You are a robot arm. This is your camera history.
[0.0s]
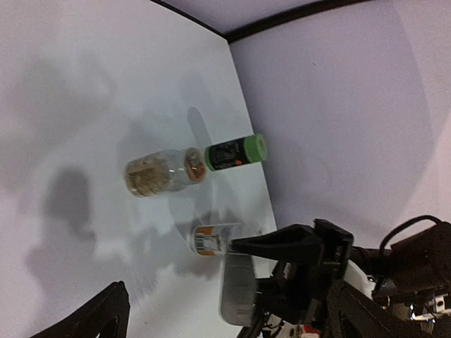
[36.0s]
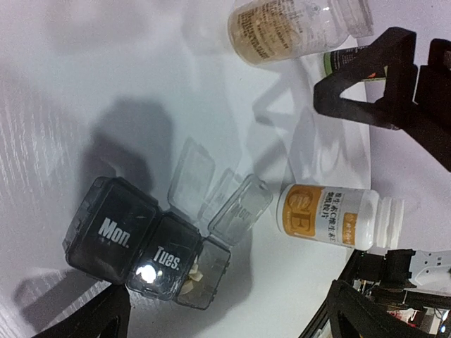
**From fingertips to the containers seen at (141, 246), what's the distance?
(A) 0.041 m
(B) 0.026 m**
(A)

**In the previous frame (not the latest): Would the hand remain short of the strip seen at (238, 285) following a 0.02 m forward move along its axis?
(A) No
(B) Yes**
(B)

